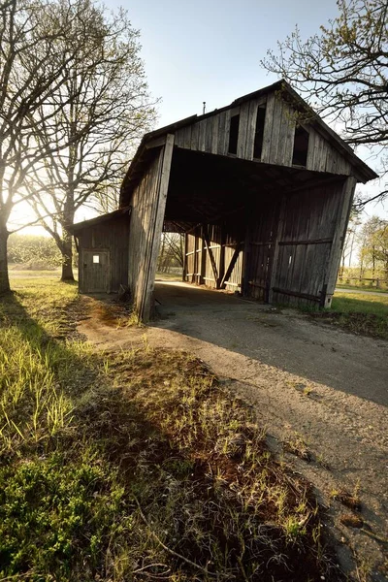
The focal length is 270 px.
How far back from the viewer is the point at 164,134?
23.0 feet

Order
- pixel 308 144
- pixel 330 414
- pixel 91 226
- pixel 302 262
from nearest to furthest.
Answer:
pixel 330 414 → pixel 308 144 → pixel 302 262 → pixel 91 226

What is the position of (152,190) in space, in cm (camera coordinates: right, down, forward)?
(-125, -305, 816)

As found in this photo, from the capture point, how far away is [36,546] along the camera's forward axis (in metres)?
1.61

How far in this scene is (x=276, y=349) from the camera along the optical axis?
5516mm

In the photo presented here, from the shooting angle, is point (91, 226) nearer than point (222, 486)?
No

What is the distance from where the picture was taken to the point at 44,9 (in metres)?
9.34

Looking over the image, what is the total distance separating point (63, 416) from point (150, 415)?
0.92m

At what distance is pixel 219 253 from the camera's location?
54.5ft

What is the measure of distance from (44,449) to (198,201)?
14.0 m

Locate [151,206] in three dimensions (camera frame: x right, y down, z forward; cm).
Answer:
(-127, -255, 805)

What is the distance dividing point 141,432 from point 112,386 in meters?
1.05

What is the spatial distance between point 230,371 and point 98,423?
2235 millimetres

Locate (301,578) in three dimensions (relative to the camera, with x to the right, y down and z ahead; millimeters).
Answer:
(606, 1627, 1520)

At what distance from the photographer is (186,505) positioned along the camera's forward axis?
6.26 feet

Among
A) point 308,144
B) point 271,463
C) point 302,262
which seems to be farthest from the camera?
point 302,262

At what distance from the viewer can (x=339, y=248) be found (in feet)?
29.5

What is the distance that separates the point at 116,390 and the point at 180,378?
2.99 feet

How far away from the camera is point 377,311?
9.68 metres

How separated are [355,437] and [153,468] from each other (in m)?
2.13

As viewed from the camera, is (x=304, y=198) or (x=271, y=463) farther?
(x=304, y=198)

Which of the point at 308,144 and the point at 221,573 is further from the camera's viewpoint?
the point at 308,144

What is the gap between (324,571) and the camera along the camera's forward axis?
1.56 metres
